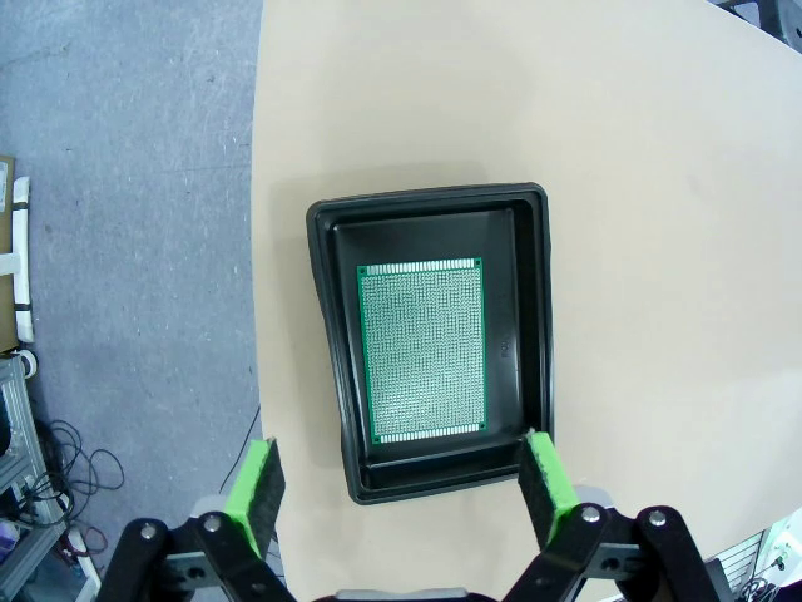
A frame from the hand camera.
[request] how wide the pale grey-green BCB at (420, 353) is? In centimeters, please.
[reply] 7.8 cm
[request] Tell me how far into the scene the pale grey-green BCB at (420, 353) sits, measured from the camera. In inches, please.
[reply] 11.3 in
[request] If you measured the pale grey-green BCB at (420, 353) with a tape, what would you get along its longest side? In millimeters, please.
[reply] 118 mm
